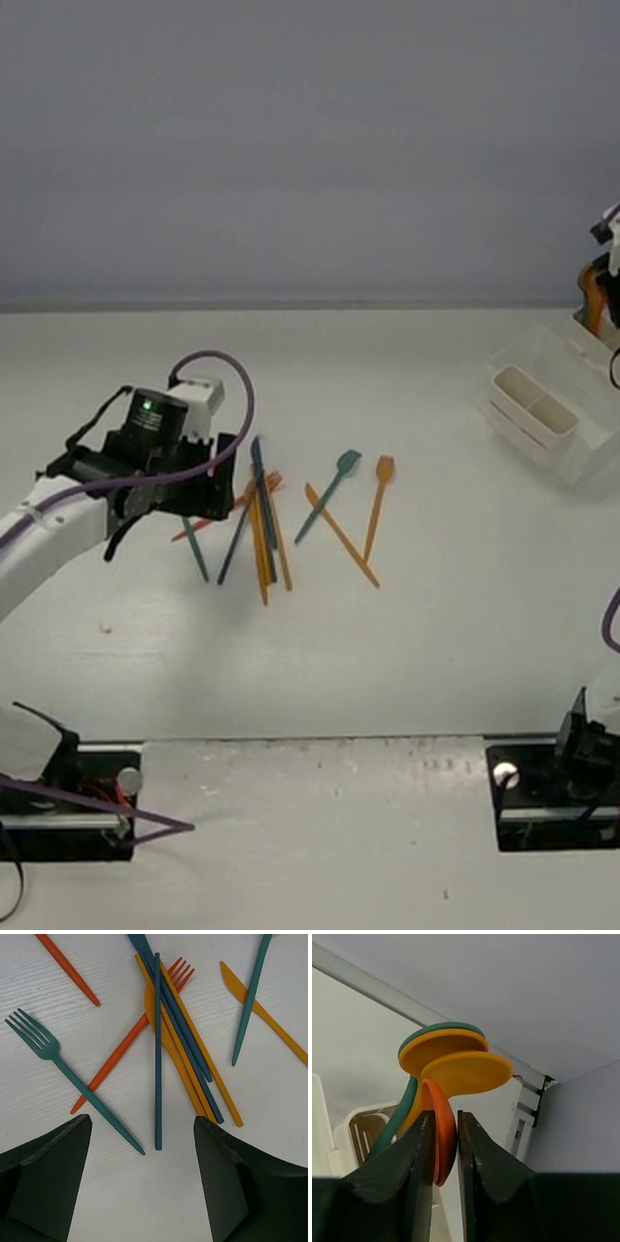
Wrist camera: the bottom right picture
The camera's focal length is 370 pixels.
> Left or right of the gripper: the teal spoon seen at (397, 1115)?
Left.
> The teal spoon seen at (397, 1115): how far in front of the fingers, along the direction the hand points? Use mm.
About 24mm.
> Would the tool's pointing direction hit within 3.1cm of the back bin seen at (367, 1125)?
No.
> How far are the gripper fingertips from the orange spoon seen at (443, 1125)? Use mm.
About 19mm.
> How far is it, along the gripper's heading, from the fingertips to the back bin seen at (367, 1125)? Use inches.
About 1in.
